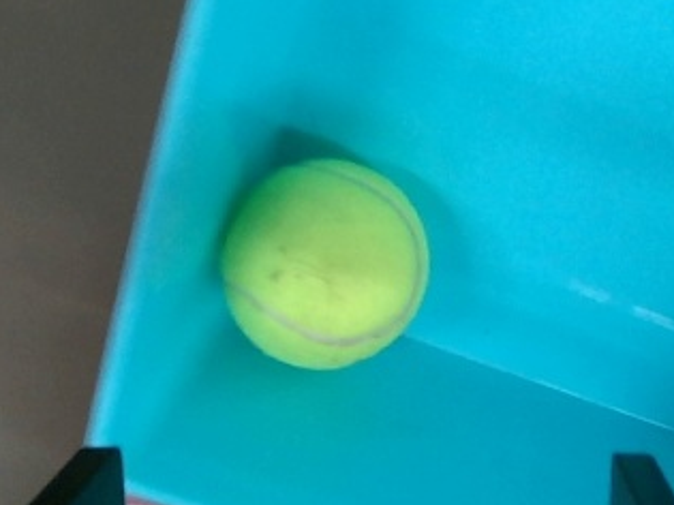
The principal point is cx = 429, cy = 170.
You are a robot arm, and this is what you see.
Suppose the camera sits at the origin with axes x right, y down, z forward. Where, in m, is the tennis ball?
=> (-0.029, 0.025, 0.224)
